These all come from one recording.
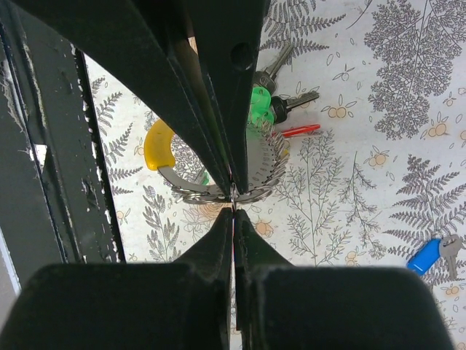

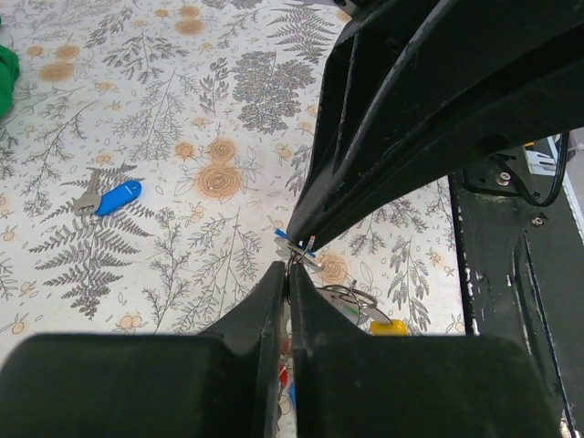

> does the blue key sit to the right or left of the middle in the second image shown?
Left
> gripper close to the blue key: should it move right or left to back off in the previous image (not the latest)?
Left
